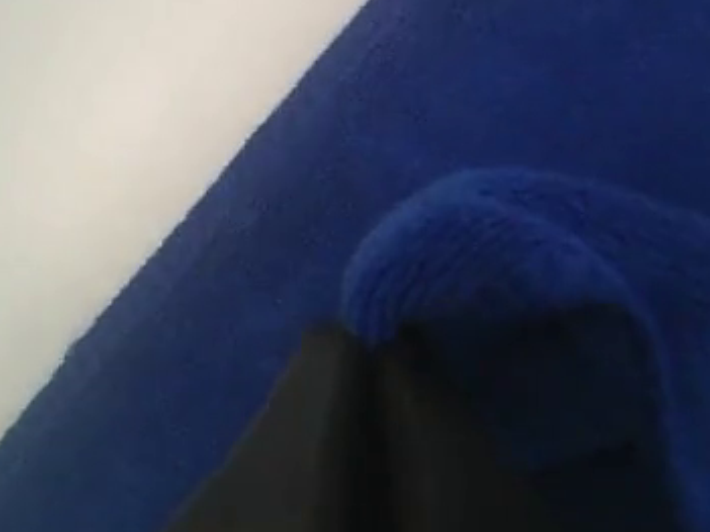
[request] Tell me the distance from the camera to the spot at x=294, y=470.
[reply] 0.086 m
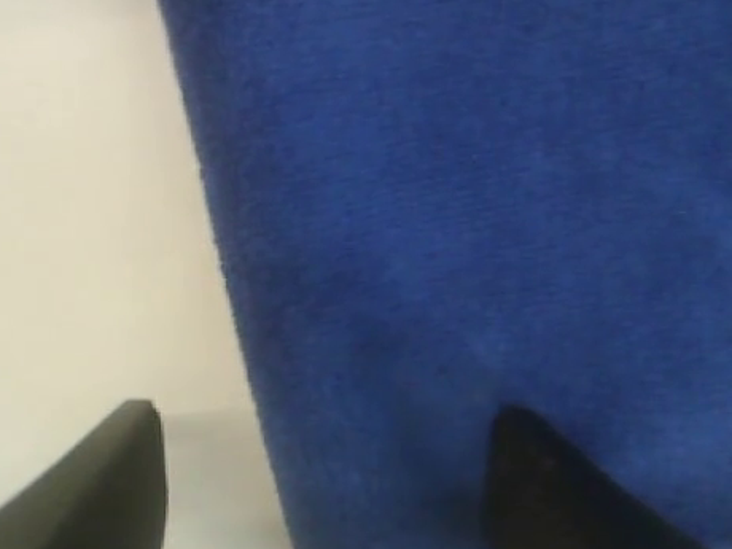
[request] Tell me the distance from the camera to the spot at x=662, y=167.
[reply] 0.117 m
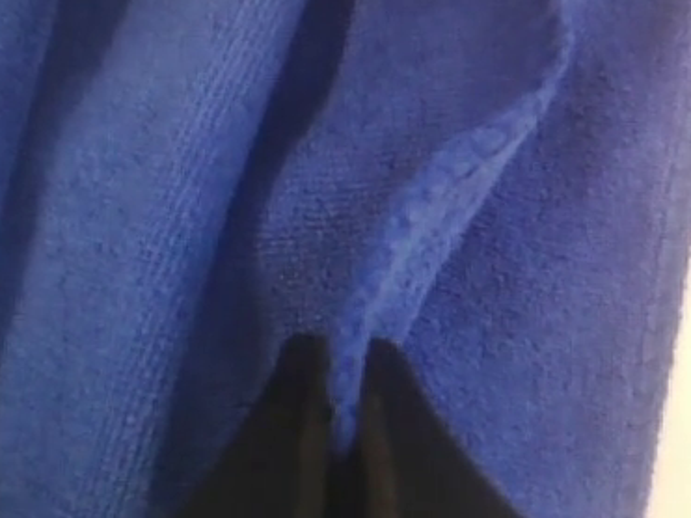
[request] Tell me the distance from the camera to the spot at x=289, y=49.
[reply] 0.130 m
